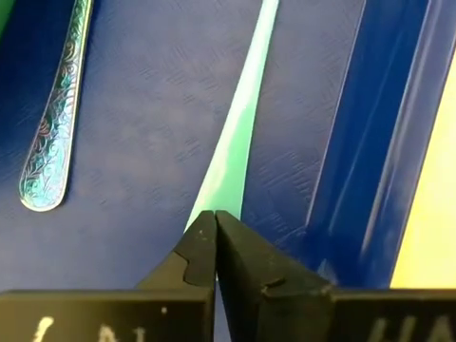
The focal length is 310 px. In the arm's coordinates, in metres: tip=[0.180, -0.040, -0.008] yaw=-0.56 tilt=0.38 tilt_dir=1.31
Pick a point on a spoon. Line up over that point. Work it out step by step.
Spoon: at (43, 181)
Spot straight below the gripper: (214, 225)
Error right in the picture ≈ -0.069 m
Error up in the picture ≈ 0.017 m
Picture right, in the arm's axes = (cos(yaw), sin(yaw)) = (cos(-0.56), sin(-0.56)) = (0.847, -0.531)
Picture up, in the arm's axes = (-sin(yaw), cos(yaw)) = (0.531, 0.847)
Move = error right · picture right + error up · picture up = -0.069 · (0.847, -0.531) + 0.017 · (0.531, 0.847) = (-0.049, 0.051) m
Target = tip + move = (0.180, -0.040) + (-0.049, 0.051) = (0.131, 0.011) m
Length of the move = √((-0.049)² + 0.051²) = 0.071 m
Lined up to begin with (within 0.02 m)? 0.071 ≥ 0.02, so no
